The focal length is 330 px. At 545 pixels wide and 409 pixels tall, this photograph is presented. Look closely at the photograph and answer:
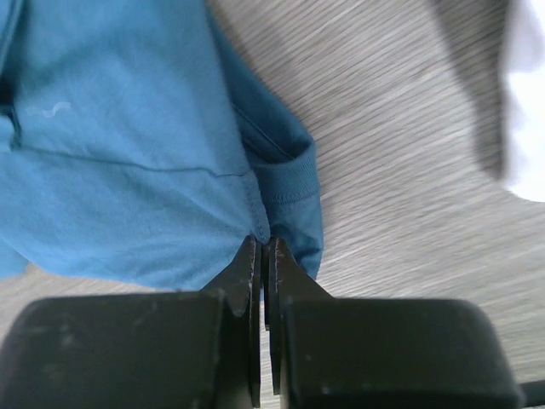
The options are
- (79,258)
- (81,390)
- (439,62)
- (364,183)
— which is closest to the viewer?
(81,390)

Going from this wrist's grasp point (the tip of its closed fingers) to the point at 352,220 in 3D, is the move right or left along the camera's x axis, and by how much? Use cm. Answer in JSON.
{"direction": "right", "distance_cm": 4.3}

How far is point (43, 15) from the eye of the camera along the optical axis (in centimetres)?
15.4

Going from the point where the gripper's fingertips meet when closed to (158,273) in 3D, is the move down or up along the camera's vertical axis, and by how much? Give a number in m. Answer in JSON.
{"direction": "down", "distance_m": 0.024}

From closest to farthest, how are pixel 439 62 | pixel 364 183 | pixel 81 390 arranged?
pixel 81 390 → pixel 439 62 → pixel 364 183

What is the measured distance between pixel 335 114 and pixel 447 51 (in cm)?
5.0

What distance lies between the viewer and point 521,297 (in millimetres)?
168

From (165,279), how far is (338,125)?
13.4 centimetres

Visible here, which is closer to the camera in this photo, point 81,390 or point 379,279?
point 81,390

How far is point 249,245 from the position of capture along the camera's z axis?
0.125m

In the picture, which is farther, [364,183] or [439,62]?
[364,183]

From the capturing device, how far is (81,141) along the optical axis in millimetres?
178

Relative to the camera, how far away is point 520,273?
6.42 inches

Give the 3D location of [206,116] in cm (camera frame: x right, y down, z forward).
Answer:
(-3.1, -4.0, 15.2)

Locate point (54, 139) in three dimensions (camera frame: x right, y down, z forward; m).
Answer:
(-0.120, -0.036, 0.181)

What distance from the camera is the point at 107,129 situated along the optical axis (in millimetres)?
169

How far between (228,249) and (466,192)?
120 millimetres

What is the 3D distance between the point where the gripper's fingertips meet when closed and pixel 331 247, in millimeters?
46

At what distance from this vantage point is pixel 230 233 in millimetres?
172

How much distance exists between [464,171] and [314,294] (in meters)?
0.108

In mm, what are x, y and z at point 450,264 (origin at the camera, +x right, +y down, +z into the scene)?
(90, 31, 169)

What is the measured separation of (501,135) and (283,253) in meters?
0.107

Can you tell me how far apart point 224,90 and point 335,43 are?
5.2 cm

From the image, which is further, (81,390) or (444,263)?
(444,263)

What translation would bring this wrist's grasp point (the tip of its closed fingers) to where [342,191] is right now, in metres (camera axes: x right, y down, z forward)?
(0.037, -0.024, 0.017)

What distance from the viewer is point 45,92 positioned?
16.9 centimetres

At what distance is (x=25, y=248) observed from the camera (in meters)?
0.209
